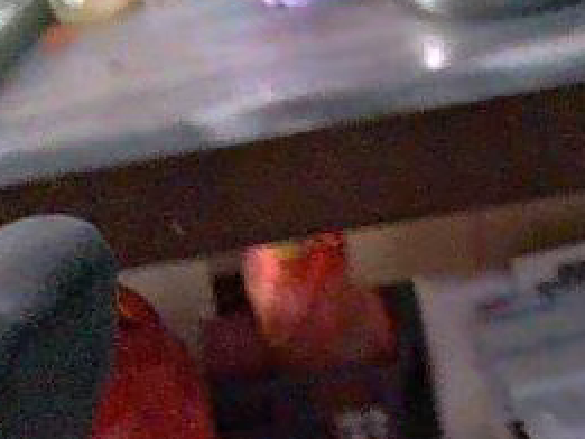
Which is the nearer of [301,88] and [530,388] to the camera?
[301,88]

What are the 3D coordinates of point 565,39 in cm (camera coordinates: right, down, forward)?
(13.4, -8.8, 43.7)

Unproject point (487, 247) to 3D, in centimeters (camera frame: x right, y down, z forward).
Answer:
(21.4, 3.1, 98.6)

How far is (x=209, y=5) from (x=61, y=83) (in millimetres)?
138

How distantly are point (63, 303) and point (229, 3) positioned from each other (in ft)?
1.80

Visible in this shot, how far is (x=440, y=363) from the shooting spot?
103.7 centimetres

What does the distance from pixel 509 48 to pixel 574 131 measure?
52mm

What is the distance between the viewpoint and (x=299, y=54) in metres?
0.49

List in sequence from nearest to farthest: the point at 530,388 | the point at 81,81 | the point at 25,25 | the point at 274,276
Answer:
the point at 81,81
the point at 25,25
the point at 530,388
the point at 274,276

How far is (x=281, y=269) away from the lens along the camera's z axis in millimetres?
1045

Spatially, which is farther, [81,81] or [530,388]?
[530,388]

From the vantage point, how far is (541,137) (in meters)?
0.44

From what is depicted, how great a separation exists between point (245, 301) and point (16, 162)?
2.323 feet

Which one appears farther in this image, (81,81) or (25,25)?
(25,25)

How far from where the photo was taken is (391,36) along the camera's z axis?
0.49 metres

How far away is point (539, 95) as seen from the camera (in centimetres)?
42.3

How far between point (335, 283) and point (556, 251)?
249 mm

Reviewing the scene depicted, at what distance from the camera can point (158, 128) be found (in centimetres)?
43.6

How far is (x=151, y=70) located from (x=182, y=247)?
114 millimetres

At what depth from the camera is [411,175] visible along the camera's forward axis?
1.479ft

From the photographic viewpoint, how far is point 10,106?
50.1 cm

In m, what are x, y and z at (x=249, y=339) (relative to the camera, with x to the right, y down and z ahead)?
(-0.049, 0.143, 1.097)

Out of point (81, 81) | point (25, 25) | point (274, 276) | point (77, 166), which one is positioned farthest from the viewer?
point (274, 276)
